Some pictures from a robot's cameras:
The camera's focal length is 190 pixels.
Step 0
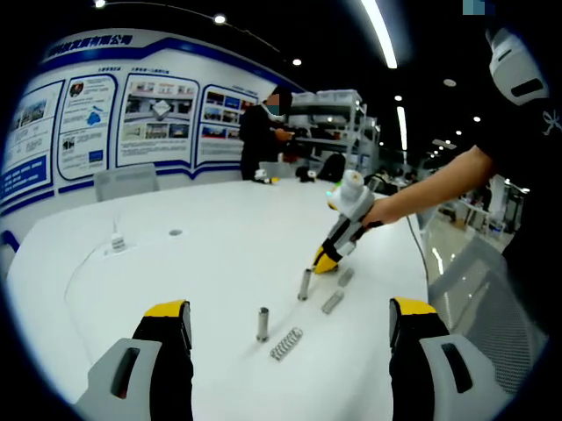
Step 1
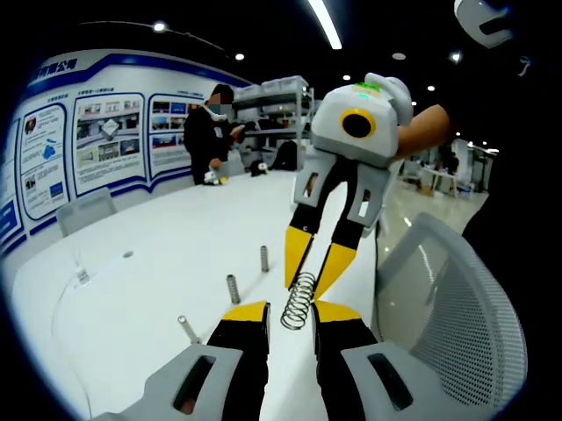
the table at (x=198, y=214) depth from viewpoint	0.68m
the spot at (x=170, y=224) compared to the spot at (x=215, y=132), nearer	the spot at (x=170, y=224)
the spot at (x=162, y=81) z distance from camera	1.53m
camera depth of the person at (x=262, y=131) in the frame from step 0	1.49m
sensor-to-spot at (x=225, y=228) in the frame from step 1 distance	0.57m
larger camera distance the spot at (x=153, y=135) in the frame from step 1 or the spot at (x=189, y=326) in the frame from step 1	the spot at (x=153, y=135) in the frame from step 1
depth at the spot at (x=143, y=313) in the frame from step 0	0.19m
